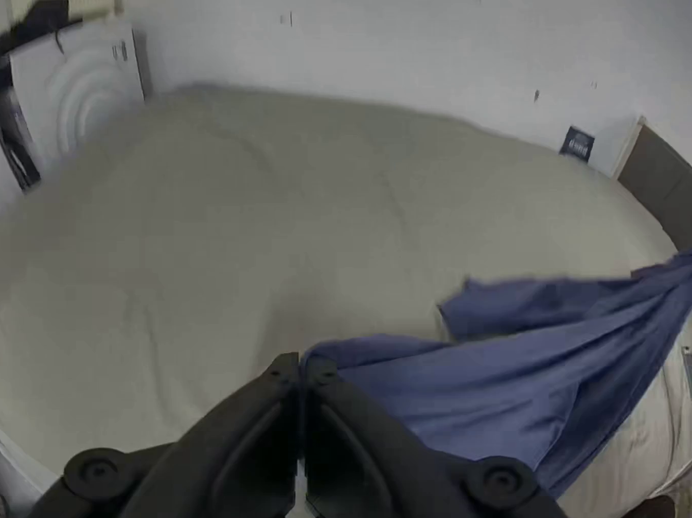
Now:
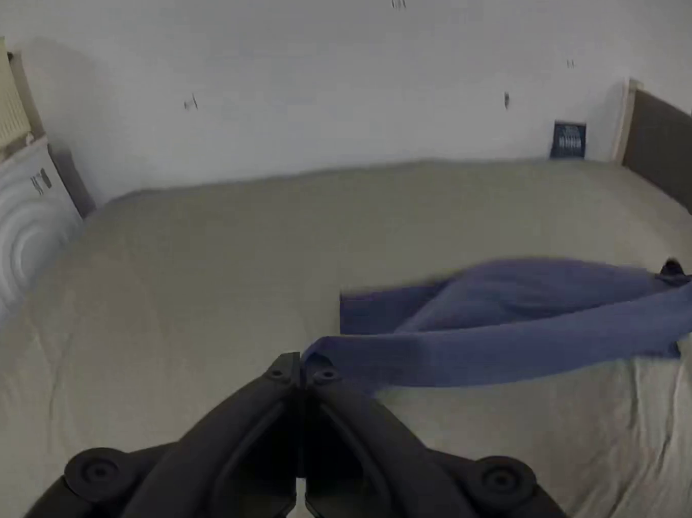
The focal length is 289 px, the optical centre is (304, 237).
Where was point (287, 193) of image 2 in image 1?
[359, 110]
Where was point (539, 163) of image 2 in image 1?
[552, 155]
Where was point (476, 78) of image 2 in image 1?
[518, 72]
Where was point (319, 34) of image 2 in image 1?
[411, 0]
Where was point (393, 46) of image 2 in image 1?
[463, 28]
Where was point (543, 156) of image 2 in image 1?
[554, 150]
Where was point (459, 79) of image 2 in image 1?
[505, 68]
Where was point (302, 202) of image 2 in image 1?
[373, 118]
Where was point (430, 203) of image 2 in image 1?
[468, 145]
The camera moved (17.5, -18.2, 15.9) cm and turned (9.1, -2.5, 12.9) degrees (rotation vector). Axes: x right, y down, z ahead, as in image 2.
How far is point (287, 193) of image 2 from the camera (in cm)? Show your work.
In image 1: (359, 110)
Lens distortion: too large to triangulate
Depth: about 73.0 cm
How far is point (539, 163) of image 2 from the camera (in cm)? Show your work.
In image 1: (552, 155)
Lens distortion: too large to triangulate
Depth: about 68.4 cm
